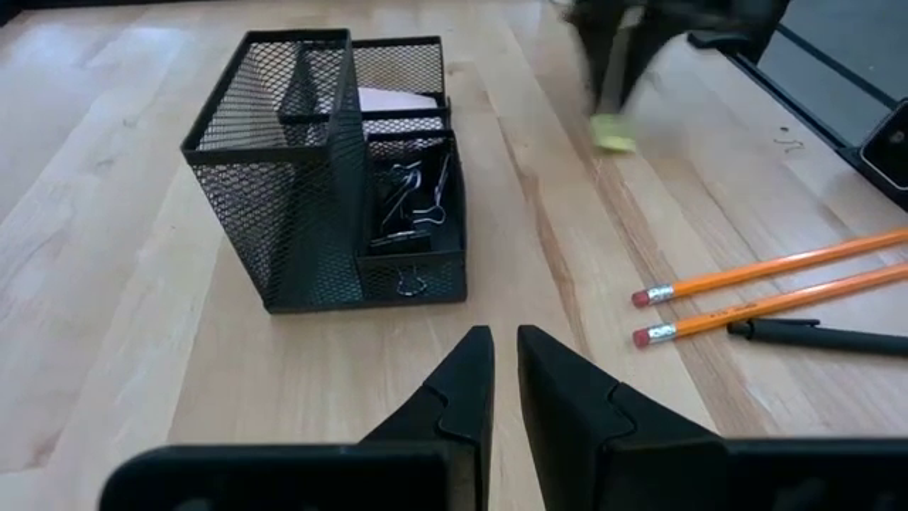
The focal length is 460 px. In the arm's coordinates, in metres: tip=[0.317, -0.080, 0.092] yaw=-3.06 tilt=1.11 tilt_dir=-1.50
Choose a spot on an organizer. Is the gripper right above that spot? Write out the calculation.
Organizer: at (341, 169)
Spot straight below the gripper: (477, 486)
Error right in the picture ≈ -0.059 m
Error up in the picture ≈ 0.100 m
Picture right, in the arm's axes = (cos(yaw), sin(yaw)) = (cos(-3.06), sin(-3.06)) = (-0.997, -0.082)
Picture up, in the arm's axes = (-sin(yaw), cos(yaw)) = (0.082, -0.997)
Move = error right × picture right + error up × picture up = -0.059 × (-0.997, -0.082) + 0.100 × (0.082, -0.997) = (0.067, -0.095) m
Target = tip + move = (0.317, -0.080) + (0.067, -0.095) = (0.384, -0.175) m
Distance to move = √(0.067² + (-0.095)²) = 0.116 m
Lined up (within 0.02 m)? 0.116 ≥ 0.02, so no
